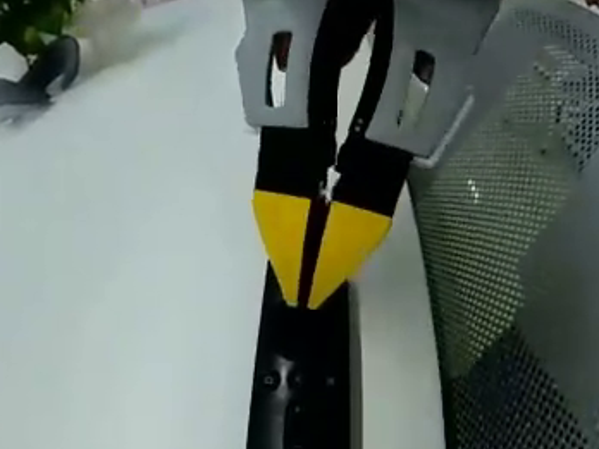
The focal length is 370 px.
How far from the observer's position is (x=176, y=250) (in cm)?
20.2

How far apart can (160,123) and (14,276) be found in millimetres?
190

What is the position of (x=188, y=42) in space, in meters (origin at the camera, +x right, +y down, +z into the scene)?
(-0.182, -0.322, 0.548)

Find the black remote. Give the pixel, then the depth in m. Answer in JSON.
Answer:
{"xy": [300, 446], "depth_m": 0.109}

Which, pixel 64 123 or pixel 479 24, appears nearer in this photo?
pixel 479 24

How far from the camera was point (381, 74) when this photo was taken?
0.385ft

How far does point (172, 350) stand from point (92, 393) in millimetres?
47

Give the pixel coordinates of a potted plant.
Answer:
(16, 16)

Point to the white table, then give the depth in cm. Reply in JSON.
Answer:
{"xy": [42, 369], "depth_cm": 14.7}

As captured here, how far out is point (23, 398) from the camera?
134 mm

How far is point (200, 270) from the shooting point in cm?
19.1

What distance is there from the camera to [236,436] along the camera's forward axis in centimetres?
12.9

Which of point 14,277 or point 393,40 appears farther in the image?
point 14,277

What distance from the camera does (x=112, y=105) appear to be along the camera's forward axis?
14.63 inches

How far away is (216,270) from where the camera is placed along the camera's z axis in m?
0.19

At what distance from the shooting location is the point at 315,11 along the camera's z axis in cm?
11.0

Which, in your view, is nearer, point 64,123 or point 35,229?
point 35,229

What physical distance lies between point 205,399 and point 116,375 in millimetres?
48

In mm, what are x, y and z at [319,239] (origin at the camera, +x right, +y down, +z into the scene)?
(8, 6, 145)

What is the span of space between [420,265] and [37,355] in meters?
0.22
